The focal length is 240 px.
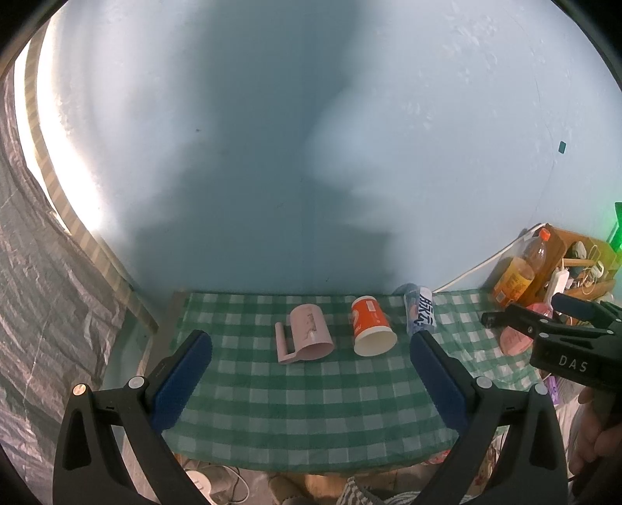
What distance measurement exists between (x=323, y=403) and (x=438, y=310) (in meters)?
0.369

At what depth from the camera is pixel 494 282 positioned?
1.857 ft

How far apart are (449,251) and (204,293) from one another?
1.998ft

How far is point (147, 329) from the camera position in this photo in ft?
1.817

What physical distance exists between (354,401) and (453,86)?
57.8 centimetres

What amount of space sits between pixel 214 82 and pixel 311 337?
45.5 centimetres

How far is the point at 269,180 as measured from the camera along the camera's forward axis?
37.4 cm

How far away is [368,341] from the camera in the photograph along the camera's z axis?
0.440 m

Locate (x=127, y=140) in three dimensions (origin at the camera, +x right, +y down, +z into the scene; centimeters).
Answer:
(-32.9, -21.7, 29.4)

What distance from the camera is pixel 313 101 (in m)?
0.286

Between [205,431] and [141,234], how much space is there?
1.434ft

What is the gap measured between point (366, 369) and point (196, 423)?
0.358 metres

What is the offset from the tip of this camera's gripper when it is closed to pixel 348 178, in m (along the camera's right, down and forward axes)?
(0.064, -0.171, 0.242)

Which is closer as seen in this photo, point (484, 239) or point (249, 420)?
point (249, 420)

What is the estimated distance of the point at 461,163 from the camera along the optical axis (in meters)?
0.338

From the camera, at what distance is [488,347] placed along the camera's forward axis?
44.9 cm

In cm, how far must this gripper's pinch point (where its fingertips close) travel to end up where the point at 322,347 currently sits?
34.2

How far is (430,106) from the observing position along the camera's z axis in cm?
27.7

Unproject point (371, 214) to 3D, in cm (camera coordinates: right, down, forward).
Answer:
(11.4, -8.6, 42.3)

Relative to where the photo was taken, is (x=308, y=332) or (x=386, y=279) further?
(x=386, y=279)

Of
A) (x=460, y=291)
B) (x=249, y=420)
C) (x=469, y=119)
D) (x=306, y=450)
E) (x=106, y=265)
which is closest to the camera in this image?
(x=469, y=119)

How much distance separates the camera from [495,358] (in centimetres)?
42.2

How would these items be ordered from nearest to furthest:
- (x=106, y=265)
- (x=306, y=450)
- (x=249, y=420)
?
(x=306, y=450) < (x=249, y=420) < (x=106, y=265)

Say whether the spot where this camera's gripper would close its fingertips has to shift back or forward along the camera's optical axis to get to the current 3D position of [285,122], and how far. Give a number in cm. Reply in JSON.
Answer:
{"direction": "forward", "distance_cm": 17.7}

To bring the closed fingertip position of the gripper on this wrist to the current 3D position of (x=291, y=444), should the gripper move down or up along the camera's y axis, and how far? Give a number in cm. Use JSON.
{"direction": "down", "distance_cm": 29.0}

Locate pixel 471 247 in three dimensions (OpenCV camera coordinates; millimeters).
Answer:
(387, -32, 475)

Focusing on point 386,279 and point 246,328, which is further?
point 386,279
